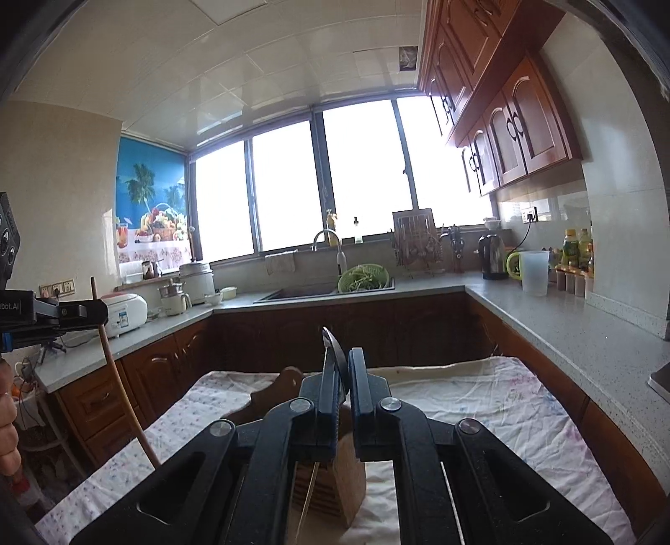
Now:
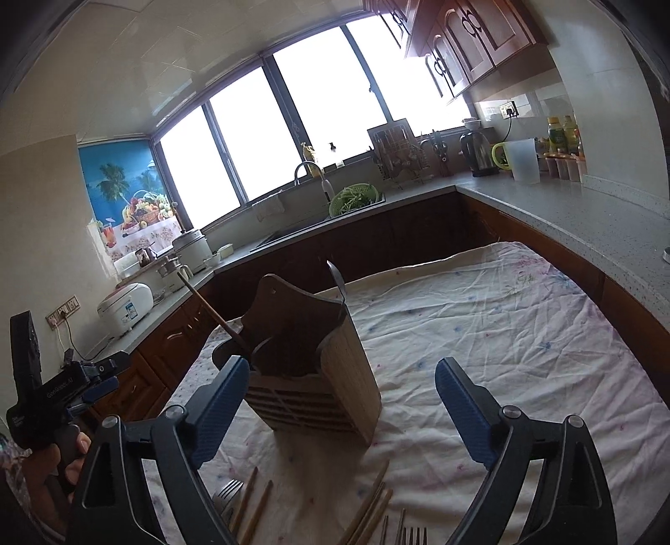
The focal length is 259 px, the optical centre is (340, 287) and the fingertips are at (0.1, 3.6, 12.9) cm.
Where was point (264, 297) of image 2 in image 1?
[283, 385]
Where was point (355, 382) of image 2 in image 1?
[352, 477]
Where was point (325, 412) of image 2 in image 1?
[319, 497]
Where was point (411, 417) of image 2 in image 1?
[391, 509]
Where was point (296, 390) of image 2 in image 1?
[302, 477]
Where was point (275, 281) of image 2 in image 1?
[296, 373]
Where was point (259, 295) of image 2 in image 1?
[278, 381]
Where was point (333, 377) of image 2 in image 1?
[339, 473]
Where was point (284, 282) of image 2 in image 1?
[302, 374]
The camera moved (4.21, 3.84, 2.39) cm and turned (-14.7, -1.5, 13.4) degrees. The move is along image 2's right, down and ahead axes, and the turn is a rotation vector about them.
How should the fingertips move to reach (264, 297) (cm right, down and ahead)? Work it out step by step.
In image 1: (283, 385)
Lens distortion: small
Without the rotation = (283, 385) rotated by (14.7, 1.5, -13.4) degrees = (309, 323)
Parallax in x = 309 - 264 = 45 px
Pixels from centre = 309 - 340 = -31 px
Depth = (focal length * move right - pixels from centre * move ahead) / parallax = (259 * 4.21 - (-31) * 2.39) / 45 = (1090.39 - (-74.09)) / 45 = 1164.48 / 45 = 25.9 cm
Right of the camera ~ -7.9 cm
Down from the camera ~ 1.0 cm
From the fingertips = (right, down, depth) - fingertips = (-7.9, 1.0, 25.9) - (0.1, 3.6, 12.9) = (-8.0, -2.6, 13.0) cm
Between the fingers? no
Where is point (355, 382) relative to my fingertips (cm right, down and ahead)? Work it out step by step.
In image 1: (352, 477)
Lens distortion: too large to triangulate
Depth ~ 22.9 cm
Right of the camera ~ 1.4 cm
Down from the camera ~ 8.8 cm
From the fingertips = (right, down, depth) - fingertips = (1.4, 8.8, 22.9) - (0.1, 3.6, 12.9) = (1.3, 5.2, 10.0) cm
Between the fingers? no
